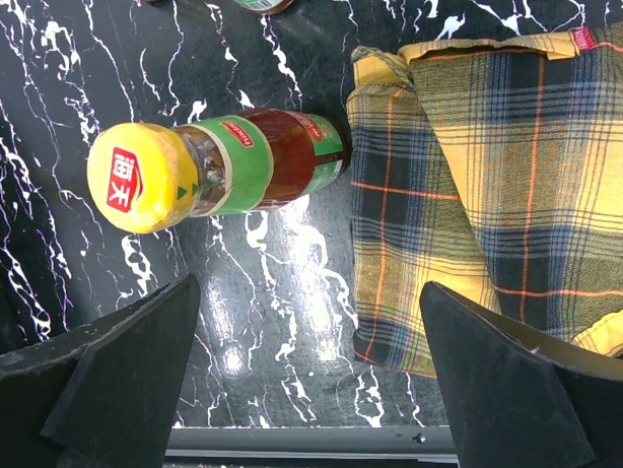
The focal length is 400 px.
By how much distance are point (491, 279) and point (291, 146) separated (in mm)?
145

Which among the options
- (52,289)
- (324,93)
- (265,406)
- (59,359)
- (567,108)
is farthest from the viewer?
(52,289)

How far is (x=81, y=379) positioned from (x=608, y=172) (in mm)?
238

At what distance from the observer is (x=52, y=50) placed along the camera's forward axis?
0.34 metres

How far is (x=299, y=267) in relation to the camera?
12.51 inches

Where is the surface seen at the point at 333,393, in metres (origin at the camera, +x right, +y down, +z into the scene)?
(0.019, 0.136, 0.336)

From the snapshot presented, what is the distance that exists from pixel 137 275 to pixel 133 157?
28.7 centimetres

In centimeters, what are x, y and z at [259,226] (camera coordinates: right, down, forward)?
(-4.2, -0.6, 32.0)

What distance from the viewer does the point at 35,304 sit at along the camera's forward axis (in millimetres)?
423

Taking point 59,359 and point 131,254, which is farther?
point 131,254

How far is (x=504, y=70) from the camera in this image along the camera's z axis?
205 mm

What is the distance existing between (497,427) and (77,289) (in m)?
0.42

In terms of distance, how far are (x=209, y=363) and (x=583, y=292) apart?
0.30m

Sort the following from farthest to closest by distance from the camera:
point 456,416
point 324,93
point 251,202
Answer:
point 324,93
point 251,202
point 456,416

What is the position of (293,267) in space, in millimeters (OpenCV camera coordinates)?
(-14, 27, 320)

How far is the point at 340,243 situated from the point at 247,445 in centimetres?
23.3

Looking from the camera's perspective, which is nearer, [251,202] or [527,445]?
[527,445]

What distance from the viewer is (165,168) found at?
113 millimetres

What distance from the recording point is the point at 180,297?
12.8cm

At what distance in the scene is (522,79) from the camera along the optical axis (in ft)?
0.66

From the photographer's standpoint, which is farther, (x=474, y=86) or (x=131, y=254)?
(x=131, y=254)

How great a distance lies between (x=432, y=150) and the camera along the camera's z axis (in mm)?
240

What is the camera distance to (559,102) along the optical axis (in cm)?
19.9
